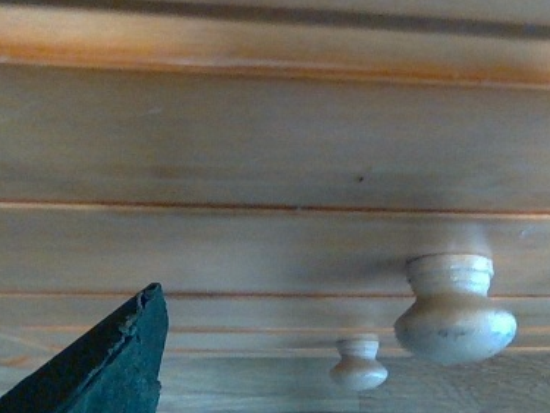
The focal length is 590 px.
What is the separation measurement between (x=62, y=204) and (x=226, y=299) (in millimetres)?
72

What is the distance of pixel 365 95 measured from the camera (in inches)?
2.34

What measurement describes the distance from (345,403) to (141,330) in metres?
0.36

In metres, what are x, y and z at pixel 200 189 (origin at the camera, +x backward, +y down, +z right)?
(-0.086, -0.003, -0.011)

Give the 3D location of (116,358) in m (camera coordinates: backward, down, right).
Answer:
(-0.088, 0.021, -0.022)

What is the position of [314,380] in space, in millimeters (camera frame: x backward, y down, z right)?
(-431, 126, 30)

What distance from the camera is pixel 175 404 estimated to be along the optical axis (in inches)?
16.91

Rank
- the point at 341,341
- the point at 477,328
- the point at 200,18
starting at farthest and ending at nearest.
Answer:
1. the point at 341,341
2. the point at 477,328
3. the point at 200,18

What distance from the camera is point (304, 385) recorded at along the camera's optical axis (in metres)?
0.43

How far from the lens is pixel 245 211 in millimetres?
93

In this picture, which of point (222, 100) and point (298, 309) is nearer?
point (222, 100)

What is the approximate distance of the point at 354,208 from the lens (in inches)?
3.56

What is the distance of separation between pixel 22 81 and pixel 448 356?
89mm

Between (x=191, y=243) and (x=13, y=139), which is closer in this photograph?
(x=13, y=139)

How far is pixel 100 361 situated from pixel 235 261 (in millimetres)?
41

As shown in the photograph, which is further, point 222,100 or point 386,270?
point 386,270

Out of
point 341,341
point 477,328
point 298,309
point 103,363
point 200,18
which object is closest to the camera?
point 200,18

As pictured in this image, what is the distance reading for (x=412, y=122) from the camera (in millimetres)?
63

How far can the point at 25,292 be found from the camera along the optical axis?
6.05 inches

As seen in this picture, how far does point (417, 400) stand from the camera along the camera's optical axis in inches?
16.71

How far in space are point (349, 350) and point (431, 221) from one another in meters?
0.17

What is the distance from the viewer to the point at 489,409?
421 millimetres

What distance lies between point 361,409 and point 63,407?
0.38 metres
